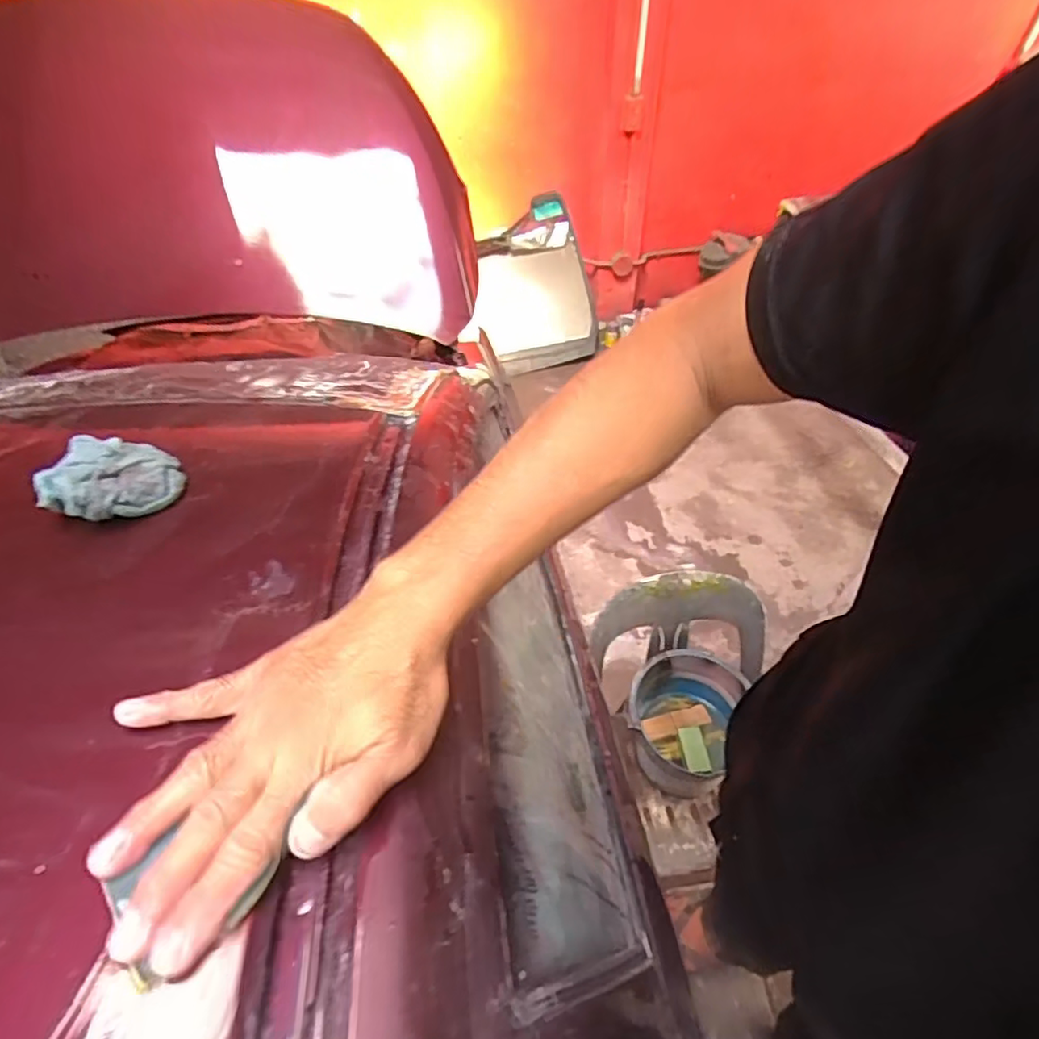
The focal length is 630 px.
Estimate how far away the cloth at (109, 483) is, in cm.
47.1
